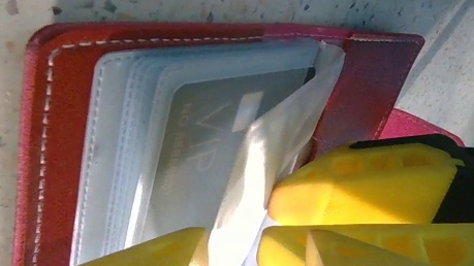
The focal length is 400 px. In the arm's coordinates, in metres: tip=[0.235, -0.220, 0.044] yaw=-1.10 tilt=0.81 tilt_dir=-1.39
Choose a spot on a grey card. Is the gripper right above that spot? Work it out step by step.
Grey card: pixel (190, 158)
Spot straight below the gripper: (194, 192)
Offset right in the picture ≈ 0.001 m
Offset up in the picture ≈ 0.012 m
Picture right, in the arm's axes = (cos(yaw), sin(yaw)) = (cos(-1.10), sin(-1.10)) = (0.454, -0.891)
Picture up, in the arm's axes = (-sin(yaw), cos(yaw)) = (0.891, 0.454)
Move = offset right × picture right + offset up × picture up = 0.001 × (0.454, -0.891) + 0.012 × (0.891, 0.454) = (0.011, 0.005) m
Target = tip + move = (0.235, -0.220) + (0.011, 0.005) = (0.246, -0.215) m
Distance to move = √(0.011² + 0.005²) = 0.012 m
Lined up (within 0.02 m)? 0.012 < 0.02, so yes
